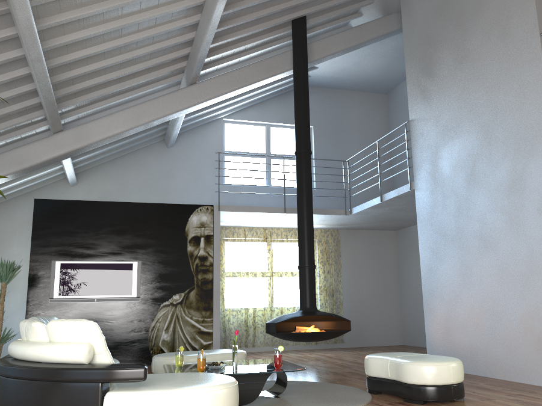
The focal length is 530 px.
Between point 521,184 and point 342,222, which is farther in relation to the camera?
point 342,222

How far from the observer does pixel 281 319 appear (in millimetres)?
6923

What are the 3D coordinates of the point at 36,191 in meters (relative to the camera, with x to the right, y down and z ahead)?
(-4.38, -0.21, 10.07)

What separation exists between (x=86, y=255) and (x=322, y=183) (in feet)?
17.5

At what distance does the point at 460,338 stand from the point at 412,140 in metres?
2.91

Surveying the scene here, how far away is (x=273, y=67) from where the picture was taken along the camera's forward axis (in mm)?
8283

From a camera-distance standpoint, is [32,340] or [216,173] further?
[216,173]

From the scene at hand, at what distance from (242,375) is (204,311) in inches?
172

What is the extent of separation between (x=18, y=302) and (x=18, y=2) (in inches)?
270

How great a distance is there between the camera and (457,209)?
6.74m

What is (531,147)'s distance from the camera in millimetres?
5549

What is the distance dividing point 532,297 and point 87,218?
6.51 meters

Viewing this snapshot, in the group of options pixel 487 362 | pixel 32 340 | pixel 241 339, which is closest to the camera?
pixel 32 340

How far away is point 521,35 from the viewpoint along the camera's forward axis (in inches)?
226

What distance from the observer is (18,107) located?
6468mm

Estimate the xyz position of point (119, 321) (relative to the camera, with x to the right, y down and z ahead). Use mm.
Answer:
(-2376, 1862, 8462)

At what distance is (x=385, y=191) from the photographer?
12.1 m

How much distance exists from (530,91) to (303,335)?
388 cm

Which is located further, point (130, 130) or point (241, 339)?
point (241, 339)

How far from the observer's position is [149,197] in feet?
34.9

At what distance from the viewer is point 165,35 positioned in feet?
21.6

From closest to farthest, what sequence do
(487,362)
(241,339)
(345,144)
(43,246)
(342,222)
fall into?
(487,362)
(43,246)
(342,222)
(345,144)
(241,339)

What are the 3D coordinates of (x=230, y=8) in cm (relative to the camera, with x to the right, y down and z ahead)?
(-50, -239, 656)
